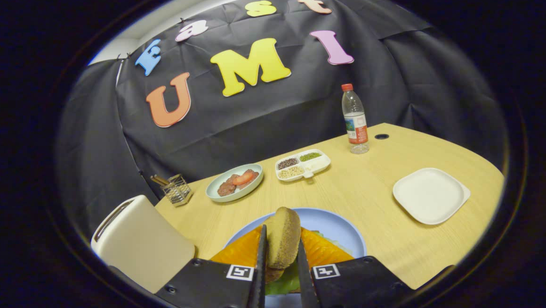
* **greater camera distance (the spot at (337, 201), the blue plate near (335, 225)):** the spot at (337, 201)
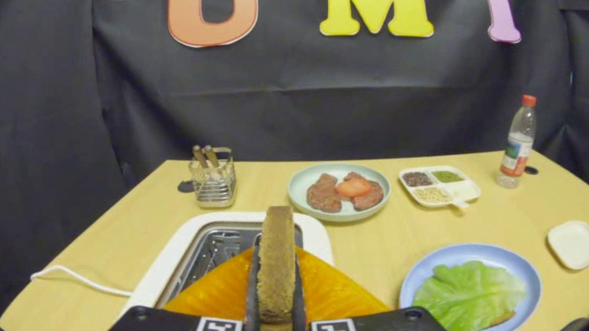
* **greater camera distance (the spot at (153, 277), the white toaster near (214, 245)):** the white toaster near (214, 245)
